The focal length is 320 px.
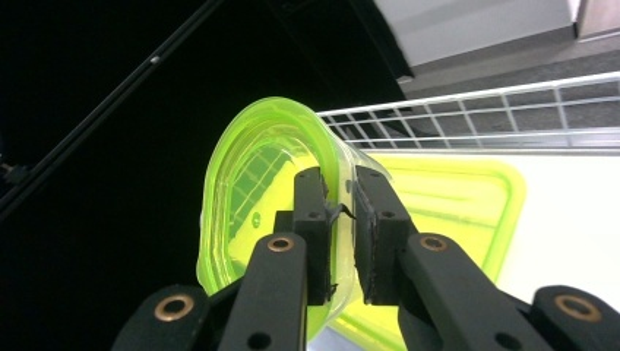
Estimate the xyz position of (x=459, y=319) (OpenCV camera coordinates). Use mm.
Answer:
(24, 23, 51)

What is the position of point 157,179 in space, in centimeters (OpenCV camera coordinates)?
(-51.7, 1.4, 107.7)

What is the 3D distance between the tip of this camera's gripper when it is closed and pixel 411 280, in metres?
0.048

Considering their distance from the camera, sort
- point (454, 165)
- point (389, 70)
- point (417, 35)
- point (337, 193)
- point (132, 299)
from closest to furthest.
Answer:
point (337, 193)
point (454, 165)
point (132, 299)
point (389, 70)
point (417, 35)

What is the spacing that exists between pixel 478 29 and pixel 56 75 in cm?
173.0

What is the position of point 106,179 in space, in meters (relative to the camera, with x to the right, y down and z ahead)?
(-0.635, 0.013, 0.987)

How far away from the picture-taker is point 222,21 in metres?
1.168

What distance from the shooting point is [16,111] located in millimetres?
867

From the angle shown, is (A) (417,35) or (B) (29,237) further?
(A) (417,35)

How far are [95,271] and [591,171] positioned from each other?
1.201 m

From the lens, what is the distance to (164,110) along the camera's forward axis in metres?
1.075

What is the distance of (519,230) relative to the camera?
0.587 ft

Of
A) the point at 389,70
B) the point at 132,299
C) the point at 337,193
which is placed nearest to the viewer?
the point at 337,193

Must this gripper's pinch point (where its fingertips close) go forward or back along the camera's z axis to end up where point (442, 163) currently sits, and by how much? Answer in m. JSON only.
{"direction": "forward", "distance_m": 0.075}

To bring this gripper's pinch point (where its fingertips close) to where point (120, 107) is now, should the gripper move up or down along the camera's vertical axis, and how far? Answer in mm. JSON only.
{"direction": "up", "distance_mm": 220}

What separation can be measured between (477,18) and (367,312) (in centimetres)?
175.0

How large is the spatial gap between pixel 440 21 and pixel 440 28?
0.041 m

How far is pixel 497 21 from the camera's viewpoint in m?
1.464

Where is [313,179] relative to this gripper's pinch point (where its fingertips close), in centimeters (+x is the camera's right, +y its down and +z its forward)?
(-0.7, -0.5, 0.1)

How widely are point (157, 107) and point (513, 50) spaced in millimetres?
1595

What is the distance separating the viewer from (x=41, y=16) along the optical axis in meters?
0.881

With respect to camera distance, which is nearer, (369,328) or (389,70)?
(369,328)

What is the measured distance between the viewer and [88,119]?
0.941m

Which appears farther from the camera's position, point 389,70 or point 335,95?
point 335,95

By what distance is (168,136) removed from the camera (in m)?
1.090

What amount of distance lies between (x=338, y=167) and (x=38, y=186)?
3.562ft

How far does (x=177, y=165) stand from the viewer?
111.5 centimetres
